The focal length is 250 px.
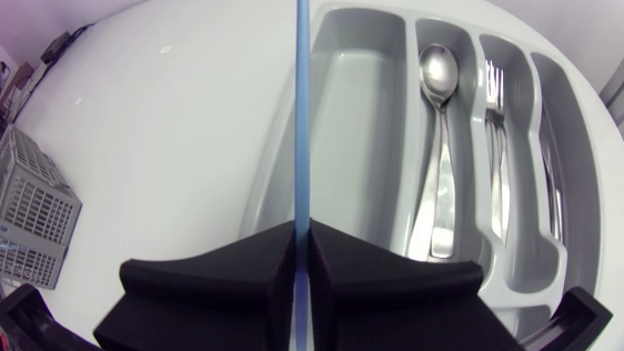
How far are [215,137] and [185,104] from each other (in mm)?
71

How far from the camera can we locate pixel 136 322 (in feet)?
0.111

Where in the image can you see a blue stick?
(299, 106)

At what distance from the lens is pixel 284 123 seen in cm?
15.8

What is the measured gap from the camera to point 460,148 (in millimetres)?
185

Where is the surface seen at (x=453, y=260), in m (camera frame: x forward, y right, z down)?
(0.156, 0.103, 0.063)

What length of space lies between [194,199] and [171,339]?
18.8 centimetres

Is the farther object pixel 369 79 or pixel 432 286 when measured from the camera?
pixel 369 79

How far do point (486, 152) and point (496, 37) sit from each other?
124 millimetres

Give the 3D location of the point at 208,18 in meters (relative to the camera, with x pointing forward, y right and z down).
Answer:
(0.338, -0.174, -0.262)

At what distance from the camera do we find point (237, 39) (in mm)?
293

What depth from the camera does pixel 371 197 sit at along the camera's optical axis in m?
0.185

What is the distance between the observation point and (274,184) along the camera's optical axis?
0.153 meters

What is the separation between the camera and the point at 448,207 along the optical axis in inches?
6.74

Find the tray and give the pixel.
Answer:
(565, 117)

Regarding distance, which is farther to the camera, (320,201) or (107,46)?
(107,46)

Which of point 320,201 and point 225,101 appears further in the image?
point 225,101

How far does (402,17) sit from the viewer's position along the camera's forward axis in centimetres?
18.6

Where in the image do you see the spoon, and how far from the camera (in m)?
(440,139), 0.189 m

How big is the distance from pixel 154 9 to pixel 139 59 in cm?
23.9

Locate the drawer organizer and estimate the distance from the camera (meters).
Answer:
(349, 139), 0.207 meters
